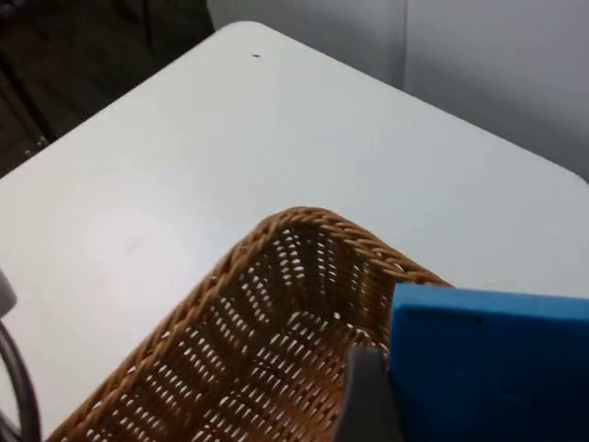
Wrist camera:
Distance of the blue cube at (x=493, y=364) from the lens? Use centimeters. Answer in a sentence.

Measured from the camera, the blue cube at (x=493, y=364) is 11.2 centimeters away.

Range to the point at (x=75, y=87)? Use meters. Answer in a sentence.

The distance between the lens and the point at (x=75, y=87) is 2.069 meters.

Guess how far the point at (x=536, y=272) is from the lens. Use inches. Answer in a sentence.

From the lens, the point at (x=536, y=272) is about 20.0 inches away.

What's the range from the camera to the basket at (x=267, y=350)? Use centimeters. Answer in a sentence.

The camera sees the basket at (x=267, y=350) at a depth of 46.6 centimeters.

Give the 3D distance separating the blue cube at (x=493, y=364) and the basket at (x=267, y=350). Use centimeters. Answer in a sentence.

The actual distance between the blue cube at (x=493, y=364) and the basket at (x=267, y=350) is close to 36.6 centimeters.

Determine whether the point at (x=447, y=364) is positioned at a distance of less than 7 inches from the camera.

Yep.

